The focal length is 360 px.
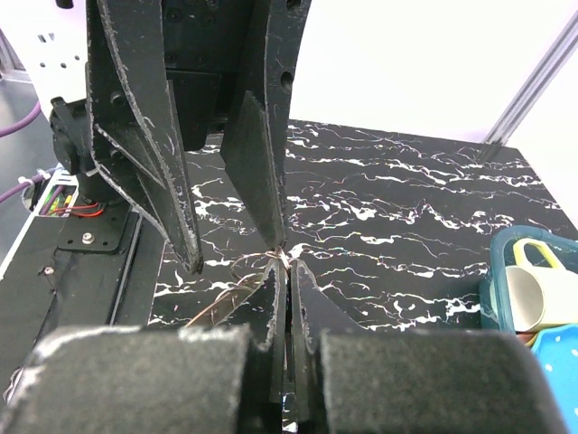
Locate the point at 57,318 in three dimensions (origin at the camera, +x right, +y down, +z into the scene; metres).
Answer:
(-0.249, 0.103, 0.370)

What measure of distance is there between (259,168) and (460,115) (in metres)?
0.743

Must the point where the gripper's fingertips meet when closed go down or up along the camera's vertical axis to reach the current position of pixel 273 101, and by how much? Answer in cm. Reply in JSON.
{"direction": "up", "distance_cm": 7.4}

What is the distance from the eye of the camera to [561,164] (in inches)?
26.61

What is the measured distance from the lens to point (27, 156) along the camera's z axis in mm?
511

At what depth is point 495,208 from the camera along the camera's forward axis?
629mm

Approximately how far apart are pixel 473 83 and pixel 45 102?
0.736 metres

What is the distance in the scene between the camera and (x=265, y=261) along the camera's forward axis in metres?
0.468

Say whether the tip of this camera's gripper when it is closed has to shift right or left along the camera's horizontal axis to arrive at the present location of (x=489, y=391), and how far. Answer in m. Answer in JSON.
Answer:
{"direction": "right", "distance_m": 0.019}

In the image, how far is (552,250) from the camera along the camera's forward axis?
478 mm

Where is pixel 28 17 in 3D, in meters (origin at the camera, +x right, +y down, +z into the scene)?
(-0.263, -0.202, 0.349)

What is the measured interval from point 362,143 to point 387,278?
303 mm

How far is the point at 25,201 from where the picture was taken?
46.0 cm

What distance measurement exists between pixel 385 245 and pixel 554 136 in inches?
18.26

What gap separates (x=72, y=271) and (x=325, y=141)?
0.459 metres

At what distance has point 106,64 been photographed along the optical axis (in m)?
0.142

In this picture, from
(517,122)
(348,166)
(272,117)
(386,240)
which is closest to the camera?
(272,117)

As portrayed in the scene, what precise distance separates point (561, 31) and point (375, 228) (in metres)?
0.524

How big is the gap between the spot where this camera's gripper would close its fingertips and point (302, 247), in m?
0.347

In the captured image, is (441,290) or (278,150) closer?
(278,150)

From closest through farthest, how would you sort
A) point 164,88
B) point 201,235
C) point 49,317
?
1. point 164,88
2. point 49,317
3. point 201,235

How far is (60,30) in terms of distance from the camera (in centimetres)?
36.4

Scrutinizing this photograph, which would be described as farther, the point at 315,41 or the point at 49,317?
the point at 315,41

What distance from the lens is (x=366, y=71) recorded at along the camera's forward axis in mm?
689

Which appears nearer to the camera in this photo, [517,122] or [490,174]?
[490,174]

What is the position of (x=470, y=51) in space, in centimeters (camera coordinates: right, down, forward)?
(33.7, -32.2, 66.5)

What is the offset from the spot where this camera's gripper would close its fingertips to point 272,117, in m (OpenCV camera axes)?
(-0.008, -0.067, 0.014)
